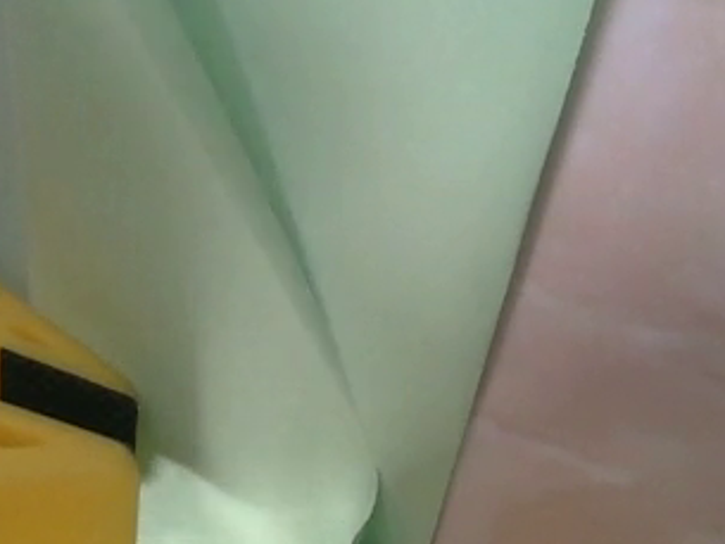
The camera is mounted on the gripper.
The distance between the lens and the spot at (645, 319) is 7.7 centimeters.
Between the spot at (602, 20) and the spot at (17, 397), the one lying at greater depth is the spot at (17, 397).
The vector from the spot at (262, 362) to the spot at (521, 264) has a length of 3.2 centimeters.
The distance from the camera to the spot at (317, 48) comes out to 9.3 centimeters.
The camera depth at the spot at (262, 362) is 10.0 centimeters.
